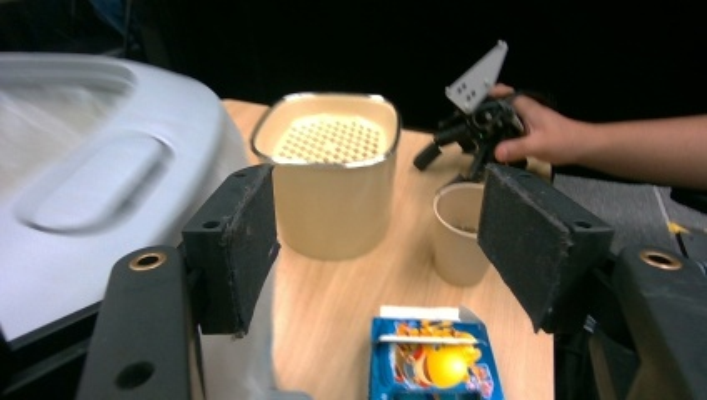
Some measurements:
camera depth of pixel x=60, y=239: 3.1 in
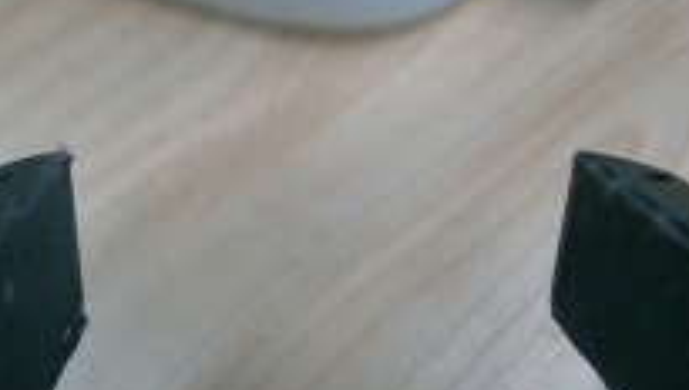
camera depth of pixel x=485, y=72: 6.9 in
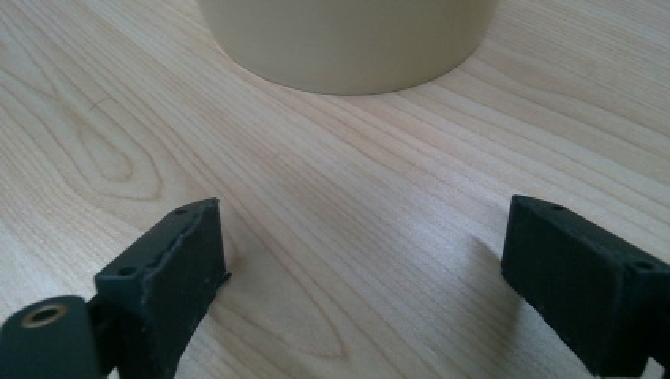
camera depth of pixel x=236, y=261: 4.0 in
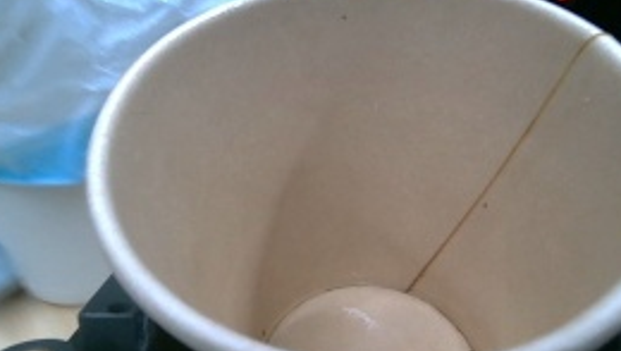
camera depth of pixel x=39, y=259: 12.3 in
